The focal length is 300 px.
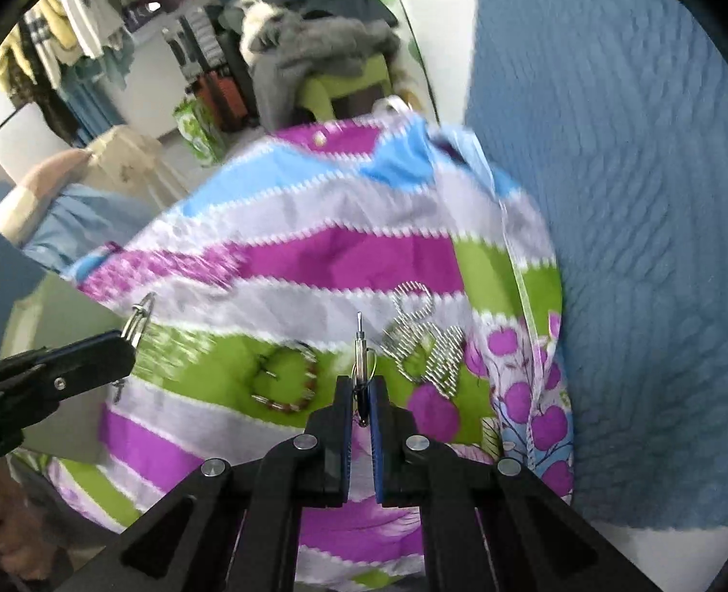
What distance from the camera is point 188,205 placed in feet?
1.07

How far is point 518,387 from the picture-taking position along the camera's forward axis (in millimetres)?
144

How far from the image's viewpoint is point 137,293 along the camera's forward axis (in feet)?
0.80

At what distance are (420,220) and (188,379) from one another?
250 millimetres

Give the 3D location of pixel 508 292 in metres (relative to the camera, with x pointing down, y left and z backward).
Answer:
(-0.003, -0.086, -0.162)

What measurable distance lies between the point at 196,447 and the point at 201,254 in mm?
200

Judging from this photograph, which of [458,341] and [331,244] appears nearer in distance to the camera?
[458,341]

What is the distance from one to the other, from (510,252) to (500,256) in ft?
0.05

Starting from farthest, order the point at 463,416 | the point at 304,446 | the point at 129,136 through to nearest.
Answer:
the point at 129,136
the point at 463,416
the point at 304,446

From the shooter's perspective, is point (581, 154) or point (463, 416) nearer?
point (581, 154)

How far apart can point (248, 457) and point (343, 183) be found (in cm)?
24.9

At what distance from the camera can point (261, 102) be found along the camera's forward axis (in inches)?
22.69

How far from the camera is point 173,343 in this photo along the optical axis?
233 mm

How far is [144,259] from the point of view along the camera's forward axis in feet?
0.90

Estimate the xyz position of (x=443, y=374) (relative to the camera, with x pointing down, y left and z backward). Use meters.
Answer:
(0.053, -0.054, -0.193)

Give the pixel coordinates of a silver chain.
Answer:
(421, 343)

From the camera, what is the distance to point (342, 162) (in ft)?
1.00

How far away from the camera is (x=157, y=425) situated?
0.19 metres

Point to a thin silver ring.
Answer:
[373,363]
